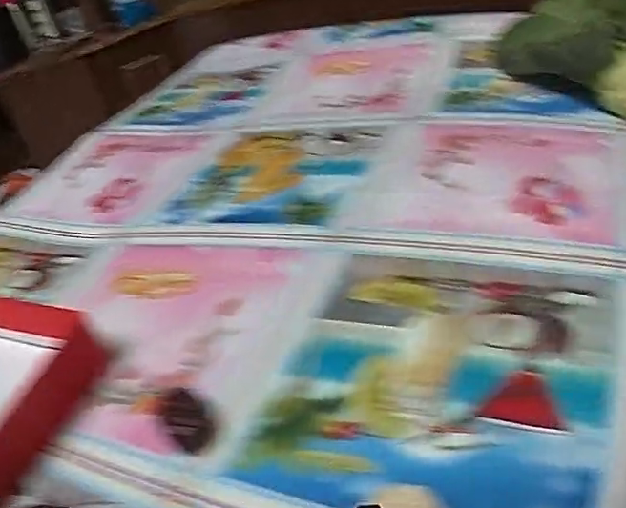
Guess how far point (218, 36) is from the lens. Measure in inches.
56

Which one's further back, point (539, 275) or point (197, 70)?
point (197, 70)

Is point (81, 462) nearer to the point the photo was taken from than point (195, 127)?
Yes

Does point (593, 213) appear deeper in the image than point (88, 45)?
No

how far apart point (195, 127) and point (81, 462)
Measure in inches.
13

